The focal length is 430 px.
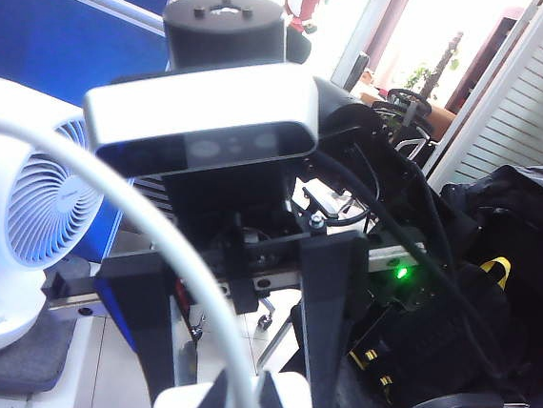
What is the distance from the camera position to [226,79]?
13.5cm

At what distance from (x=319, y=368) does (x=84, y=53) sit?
0.668 m

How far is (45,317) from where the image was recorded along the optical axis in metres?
0.621

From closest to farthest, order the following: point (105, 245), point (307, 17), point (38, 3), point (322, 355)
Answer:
1. point (322, 355)
2. point (38, 3)
3. point (105, 245)
4. point (307, 17)

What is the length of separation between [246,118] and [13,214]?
417 mm

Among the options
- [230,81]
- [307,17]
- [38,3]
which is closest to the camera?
[230,81]

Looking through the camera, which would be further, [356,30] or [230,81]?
[356,30]

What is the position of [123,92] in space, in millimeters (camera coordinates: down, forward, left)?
(-35, 138, 46)

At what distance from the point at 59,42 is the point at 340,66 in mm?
1936

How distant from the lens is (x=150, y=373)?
0.593 ft

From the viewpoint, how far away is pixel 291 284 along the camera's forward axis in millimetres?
199

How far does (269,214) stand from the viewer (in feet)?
0.663

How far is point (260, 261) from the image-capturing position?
0.194 metres

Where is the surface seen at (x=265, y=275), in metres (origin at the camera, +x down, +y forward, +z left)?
(0.032, 0.194, 0.003)

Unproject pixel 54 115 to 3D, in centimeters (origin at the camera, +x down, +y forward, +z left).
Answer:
(-9.5, 47.7, 23.3)

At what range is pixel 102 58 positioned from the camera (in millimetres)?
687

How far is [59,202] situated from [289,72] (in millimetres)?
471

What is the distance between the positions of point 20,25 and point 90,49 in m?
0.102

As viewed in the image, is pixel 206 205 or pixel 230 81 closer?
pixel 230 81

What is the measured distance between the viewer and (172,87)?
136 mm

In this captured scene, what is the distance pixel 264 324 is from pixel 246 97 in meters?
1.764

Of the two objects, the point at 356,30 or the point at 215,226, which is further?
the point at 356,30

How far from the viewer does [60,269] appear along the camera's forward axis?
2.374 ft
